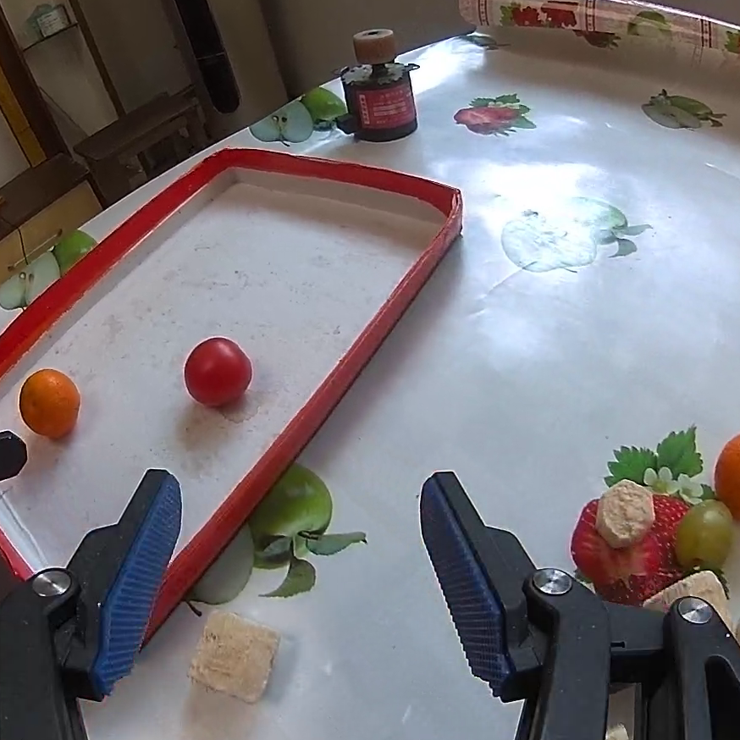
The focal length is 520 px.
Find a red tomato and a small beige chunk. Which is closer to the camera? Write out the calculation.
Red tomato: pixel (215, 369), depth ≈ 24.1 cm
Small beige chunk: pixel (234, 659), depth ≈ 15.3 cm
Compare the depths: 15.3 < 24.1
Closer: small beige chunk
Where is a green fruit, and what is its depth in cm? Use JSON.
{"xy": [704, 538], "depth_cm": 13.6}
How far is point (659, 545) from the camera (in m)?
0.16
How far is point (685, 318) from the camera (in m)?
0.22
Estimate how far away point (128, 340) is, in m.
0.31
